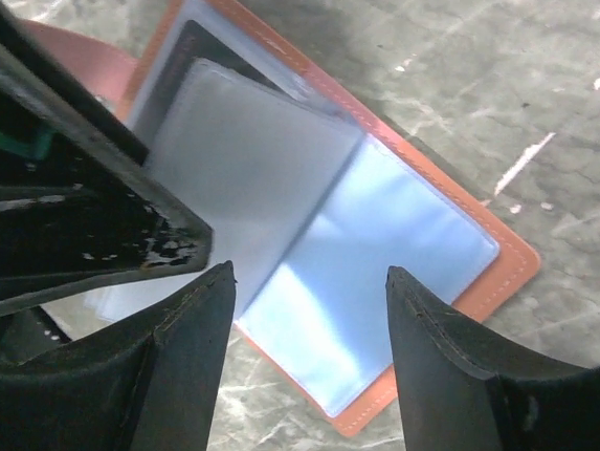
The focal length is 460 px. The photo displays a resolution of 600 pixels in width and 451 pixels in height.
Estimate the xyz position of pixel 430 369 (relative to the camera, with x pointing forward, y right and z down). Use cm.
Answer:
(8.4, 2.4, 2.7)

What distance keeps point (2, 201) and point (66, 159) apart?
14 millimetres

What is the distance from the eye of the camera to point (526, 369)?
0.063 meters

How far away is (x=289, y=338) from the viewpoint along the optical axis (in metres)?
0.184

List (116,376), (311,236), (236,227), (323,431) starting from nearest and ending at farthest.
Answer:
(116,376), (236,227), (311,236), (323,431)

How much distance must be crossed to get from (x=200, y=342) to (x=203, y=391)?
0.013 meters

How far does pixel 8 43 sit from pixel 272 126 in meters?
0.066

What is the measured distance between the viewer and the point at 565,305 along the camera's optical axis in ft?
0.463

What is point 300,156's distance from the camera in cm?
14.3

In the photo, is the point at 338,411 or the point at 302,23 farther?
the point at 338,411

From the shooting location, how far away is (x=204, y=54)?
0.507ft

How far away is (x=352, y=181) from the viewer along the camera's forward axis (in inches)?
6.25

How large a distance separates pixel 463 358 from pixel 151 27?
0.172 metres

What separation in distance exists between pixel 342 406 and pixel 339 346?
2.7cm

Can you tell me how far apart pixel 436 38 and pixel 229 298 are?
0.105 meters

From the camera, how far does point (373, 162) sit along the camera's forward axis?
0.154 meters

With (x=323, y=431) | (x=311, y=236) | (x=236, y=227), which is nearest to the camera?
(x=236, y=227)

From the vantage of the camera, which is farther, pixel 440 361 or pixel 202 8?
pixel 202 8

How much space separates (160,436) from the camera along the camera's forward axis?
0.284 ft

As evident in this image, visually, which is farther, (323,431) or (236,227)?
(323,431)

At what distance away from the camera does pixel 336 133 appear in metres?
0.146

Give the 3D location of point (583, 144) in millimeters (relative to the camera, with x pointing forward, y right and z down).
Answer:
(130, 85, -24)

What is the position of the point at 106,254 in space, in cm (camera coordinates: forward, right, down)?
(11.1, -4.6, 0.7)
